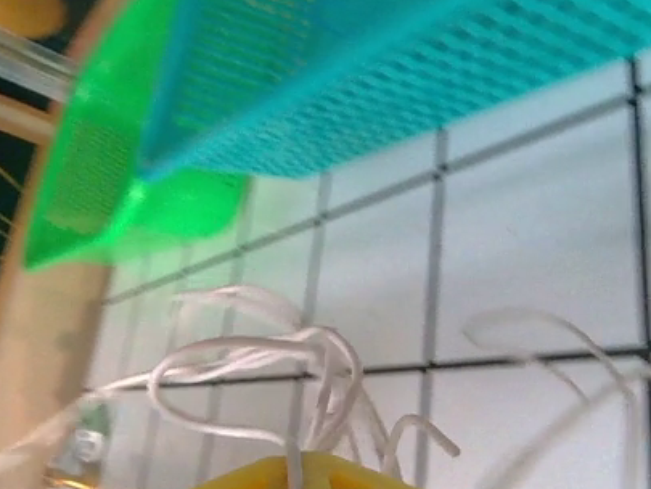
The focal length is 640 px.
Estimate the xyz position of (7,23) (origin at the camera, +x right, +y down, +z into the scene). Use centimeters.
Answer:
(-38.0, -26.4, 73.3)

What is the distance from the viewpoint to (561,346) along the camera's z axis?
9.62 inches

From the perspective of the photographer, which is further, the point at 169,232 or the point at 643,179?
the point at 169,232

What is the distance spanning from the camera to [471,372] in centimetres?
27.4

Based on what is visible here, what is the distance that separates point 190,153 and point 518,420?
20.1cm

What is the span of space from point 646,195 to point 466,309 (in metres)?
0.087

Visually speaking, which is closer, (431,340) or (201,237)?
(431,340)

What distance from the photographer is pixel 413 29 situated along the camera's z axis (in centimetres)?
20.3

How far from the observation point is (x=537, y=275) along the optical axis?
263mm

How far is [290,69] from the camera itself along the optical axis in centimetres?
45.4

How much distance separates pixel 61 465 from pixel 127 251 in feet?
0.696

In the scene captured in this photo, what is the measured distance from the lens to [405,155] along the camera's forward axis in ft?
1.167

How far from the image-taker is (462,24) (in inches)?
8.76

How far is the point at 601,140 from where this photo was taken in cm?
25.9

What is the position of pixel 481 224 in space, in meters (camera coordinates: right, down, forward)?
(0.071, -0.009, 0.296)

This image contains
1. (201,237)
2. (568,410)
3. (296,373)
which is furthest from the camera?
(201,237)

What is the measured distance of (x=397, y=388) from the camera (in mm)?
305

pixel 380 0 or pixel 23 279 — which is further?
pixel 23 279

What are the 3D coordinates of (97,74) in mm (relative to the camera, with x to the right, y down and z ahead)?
(-267, -198, 726)

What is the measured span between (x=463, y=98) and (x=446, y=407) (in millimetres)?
137

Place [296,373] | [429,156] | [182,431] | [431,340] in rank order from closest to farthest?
[431,340]
[429,156]
[296,373]
[182,431]

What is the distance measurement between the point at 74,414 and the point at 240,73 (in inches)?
18.47

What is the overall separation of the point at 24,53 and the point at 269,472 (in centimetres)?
82.0
